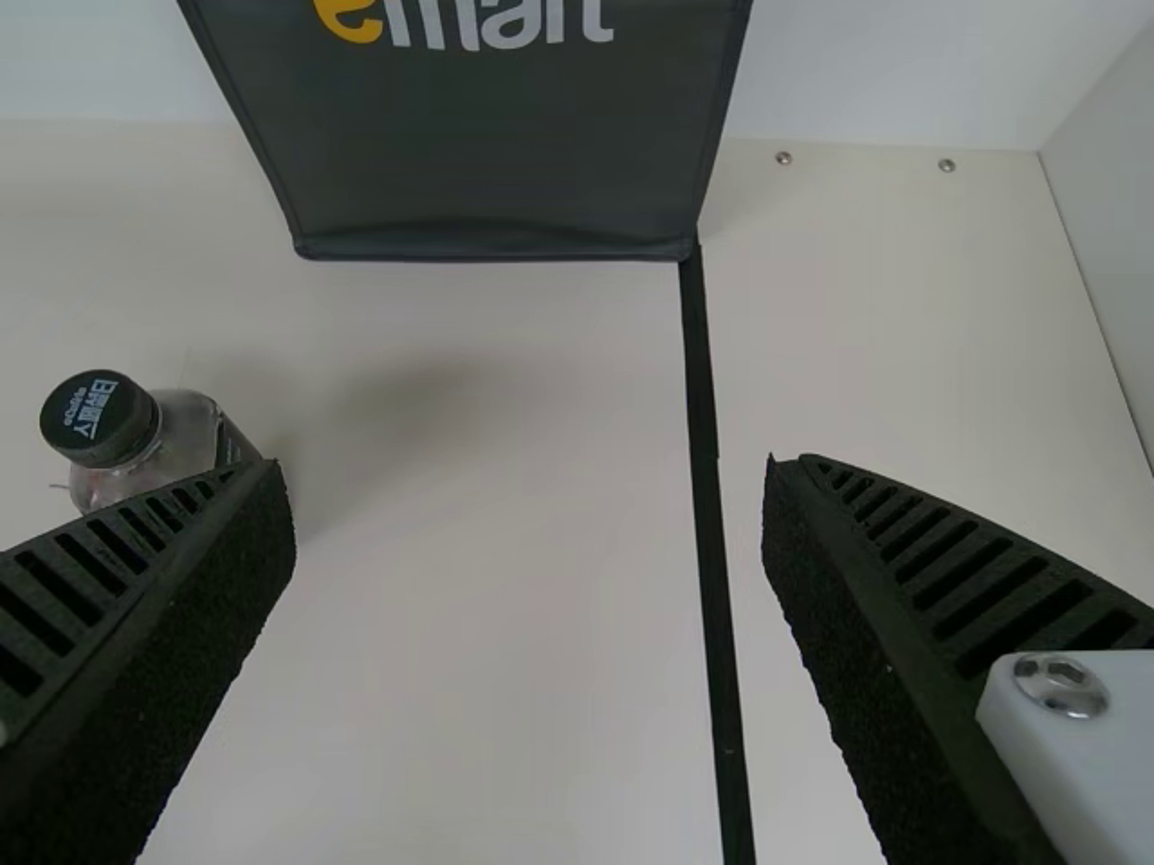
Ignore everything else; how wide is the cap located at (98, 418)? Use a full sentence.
The true width of the cap located at (98, 418) is 0.042 meters.

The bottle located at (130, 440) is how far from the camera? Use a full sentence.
In camera coordinates, the bottle located at (130, 440) has a depth of 0.293 meters.

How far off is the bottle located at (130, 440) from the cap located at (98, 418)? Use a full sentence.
The estimated distance from the bottle located at (130, 440) to the cap located at (98, 418) is 0.015 meters.

